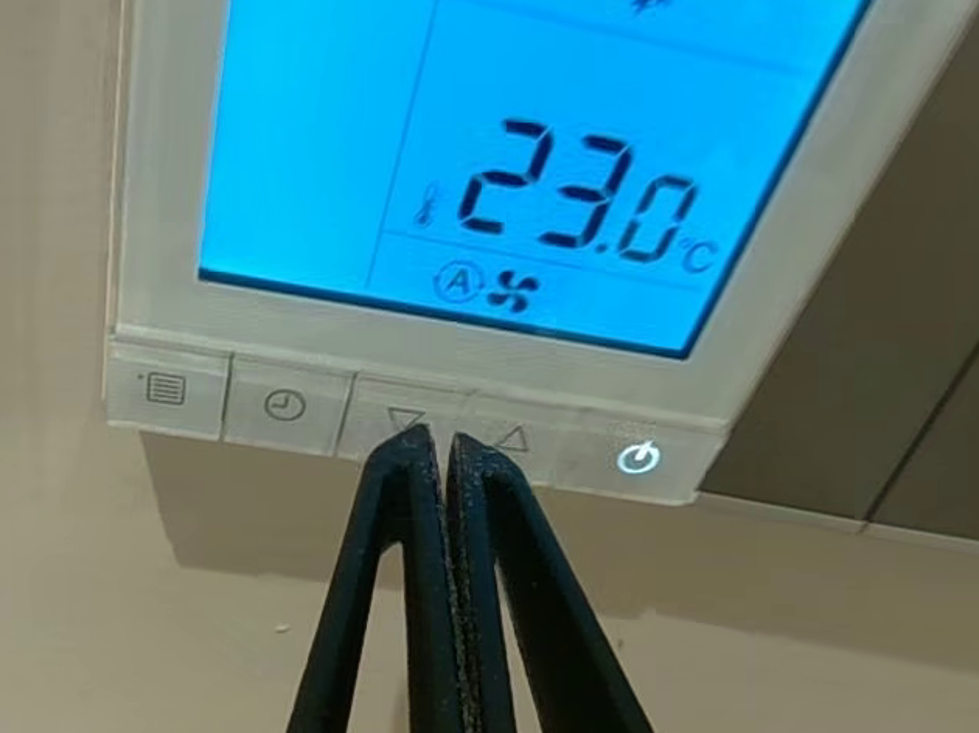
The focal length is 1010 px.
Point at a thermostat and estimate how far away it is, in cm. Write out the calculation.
Position in the image: (505, 143)
Opposite edges: (117, 213), (855, 213)
Size in pixels = 855 − 117 = 738 px
Physical size ≈ 8.6 cm
Depth = focal length × physical size ÷ size in pixels = 1010 × 8.6 ÷ 738 = 11.8 cm
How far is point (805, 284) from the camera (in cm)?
12.4
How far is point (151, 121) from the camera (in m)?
0.109
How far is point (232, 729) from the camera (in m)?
0.214
